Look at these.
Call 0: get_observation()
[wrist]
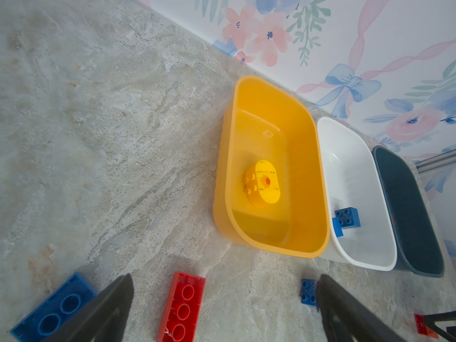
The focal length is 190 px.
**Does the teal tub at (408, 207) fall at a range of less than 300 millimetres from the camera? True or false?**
False

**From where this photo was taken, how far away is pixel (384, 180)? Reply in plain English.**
About 508 millimetres from the camera.

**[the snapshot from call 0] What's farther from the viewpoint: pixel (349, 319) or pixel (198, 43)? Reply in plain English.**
That would be pixel (198, 43).

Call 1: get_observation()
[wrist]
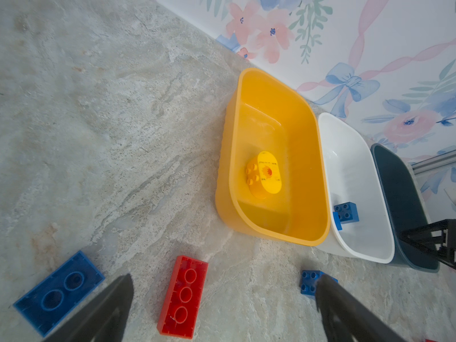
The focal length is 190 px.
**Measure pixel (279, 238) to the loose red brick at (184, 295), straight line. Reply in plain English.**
Best guess: 114 millimetres.

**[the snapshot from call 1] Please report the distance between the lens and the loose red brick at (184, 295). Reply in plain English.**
It's about 190 millimetres away.

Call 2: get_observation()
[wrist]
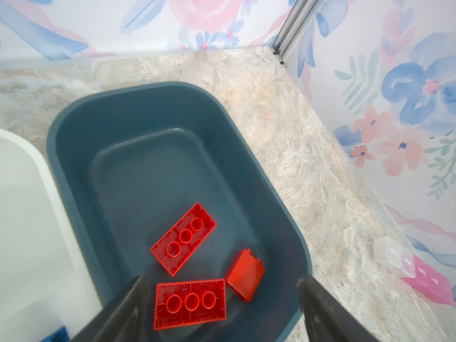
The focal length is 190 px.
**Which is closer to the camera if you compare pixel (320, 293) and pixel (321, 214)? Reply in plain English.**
Pixel (320, 293) is nearer.

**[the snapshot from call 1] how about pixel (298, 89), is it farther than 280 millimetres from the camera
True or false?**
True

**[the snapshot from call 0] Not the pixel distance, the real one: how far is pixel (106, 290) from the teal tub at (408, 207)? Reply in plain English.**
Estimated: 608 millimetres.

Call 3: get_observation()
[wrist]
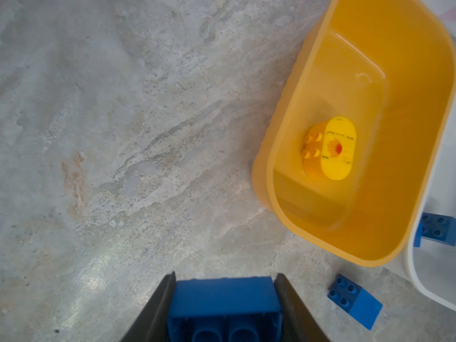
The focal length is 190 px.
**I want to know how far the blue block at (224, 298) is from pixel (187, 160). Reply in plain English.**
About 151 millimetres.

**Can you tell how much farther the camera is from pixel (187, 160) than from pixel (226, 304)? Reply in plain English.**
Roughly 138 millimetres farther from the camera.

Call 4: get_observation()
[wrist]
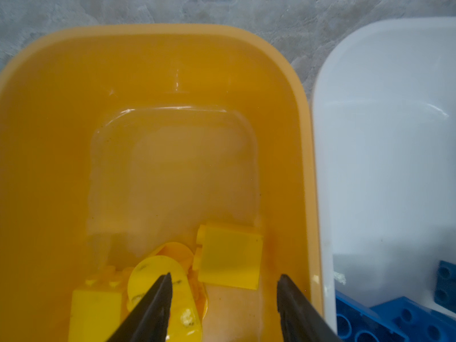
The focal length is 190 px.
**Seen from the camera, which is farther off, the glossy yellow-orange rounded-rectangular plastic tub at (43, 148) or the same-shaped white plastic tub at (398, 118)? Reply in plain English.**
The same-shaped white plastic tub sits farther back.

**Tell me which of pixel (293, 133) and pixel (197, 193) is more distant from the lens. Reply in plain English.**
pixel (197, 193)

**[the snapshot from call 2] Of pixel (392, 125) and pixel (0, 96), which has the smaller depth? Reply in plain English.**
Looks like pixel (0, 96).

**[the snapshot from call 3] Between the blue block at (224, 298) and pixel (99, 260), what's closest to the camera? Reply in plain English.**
The closer one is the blue block at (224, 298).

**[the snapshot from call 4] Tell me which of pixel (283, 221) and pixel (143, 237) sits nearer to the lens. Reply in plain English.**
It looks like pixel (283, 221) is nearer.

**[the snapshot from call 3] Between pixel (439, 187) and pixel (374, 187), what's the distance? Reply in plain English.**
It comes to 152 millimetres.

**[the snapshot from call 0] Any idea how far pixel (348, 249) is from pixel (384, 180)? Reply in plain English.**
About 254 millimetres.

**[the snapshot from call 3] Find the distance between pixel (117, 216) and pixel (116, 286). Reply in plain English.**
Around 63 millimetres, point to point.

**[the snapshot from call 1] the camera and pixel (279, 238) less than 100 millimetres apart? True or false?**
False

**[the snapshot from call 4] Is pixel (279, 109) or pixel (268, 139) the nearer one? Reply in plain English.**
Pixel (279, 109) is in front.

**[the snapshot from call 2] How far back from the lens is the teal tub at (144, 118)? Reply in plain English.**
The camera is 216 millimetres from the teal tub at (144, 118).

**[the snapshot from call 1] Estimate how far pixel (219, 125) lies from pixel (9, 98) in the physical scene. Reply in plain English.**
243 millimetres or so.

